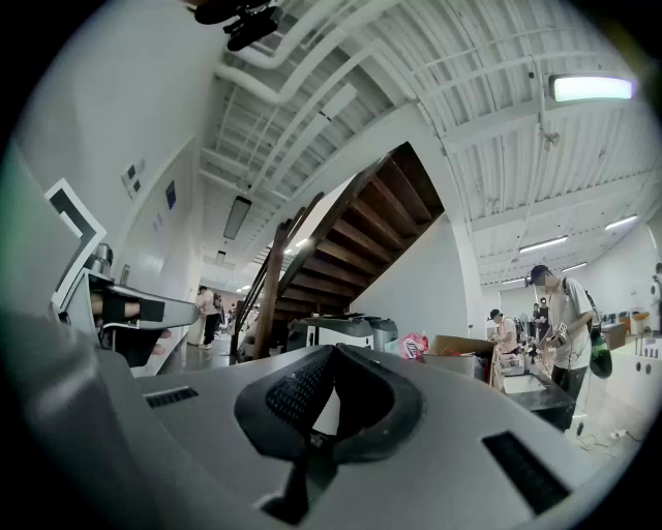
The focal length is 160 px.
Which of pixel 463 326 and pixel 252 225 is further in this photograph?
pixel 252 225

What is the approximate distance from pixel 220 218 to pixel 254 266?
2464mm

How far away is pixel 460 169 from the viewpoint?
1.39m

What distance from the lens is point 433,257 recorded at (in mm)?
1985

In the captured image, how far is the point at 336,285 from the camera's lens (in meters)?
2.45

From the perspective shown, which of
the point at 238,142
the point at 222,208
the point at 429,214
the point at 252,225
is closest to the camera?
the point at 238,142

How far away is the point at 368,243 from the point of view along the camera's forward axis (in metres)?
1.99

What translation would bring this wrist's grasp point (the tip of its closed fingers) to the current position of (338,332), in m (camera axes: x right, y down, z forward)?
(0.035, 0.462, 0.993)

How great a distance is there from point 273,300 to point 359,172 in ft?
6.16

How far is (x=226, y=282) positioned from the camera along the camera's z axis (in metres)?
5.79

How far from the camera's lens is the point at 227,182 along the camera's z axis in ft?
5.13

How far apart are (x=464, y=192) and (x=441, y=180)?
2.372 feet

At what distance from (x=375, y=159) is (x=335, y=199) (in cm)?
63.3

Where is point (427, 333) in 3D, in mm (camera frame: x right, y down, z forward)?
(1219, 933, 1787)

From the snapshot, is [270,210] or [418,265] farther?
[270,210]

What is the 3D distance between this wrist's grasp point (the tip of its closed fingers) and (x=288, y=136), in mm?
1465

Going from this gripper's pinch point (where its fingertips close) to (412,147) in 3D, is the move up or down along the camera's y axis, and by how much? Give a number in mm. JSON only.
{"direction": "up", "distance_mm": 1083}

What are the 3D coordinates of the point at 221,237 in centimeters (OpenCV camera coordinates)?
(-277.0, -62.3, 333.6)

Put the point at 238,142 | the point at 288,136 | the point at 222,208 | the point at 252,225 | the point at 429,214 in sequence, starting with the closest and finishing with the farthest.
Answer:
the point at 288,136 < the point at 238,142 < the point at 429,214 < the point at 222,208 < the point at 252,225

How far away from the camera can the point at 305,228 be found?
1993mm

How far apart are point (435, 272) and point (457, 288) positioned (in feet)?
1.16

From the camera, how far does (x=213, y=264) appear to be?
4.89 meters

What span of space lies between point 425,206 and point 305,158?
1612 millimetres

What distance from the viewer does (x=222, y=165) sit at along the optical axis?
1355 millimetres

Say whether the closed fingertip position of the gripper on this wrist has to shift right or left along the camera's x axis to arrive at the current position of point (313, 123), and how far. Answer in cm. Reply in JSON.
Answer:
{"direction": "left", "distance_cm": 15.5}

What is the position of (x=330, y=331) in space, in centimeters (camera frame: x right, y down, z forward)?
(-3.4, 52.0, 112.8)

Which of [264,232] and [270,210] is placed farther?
[264,232]
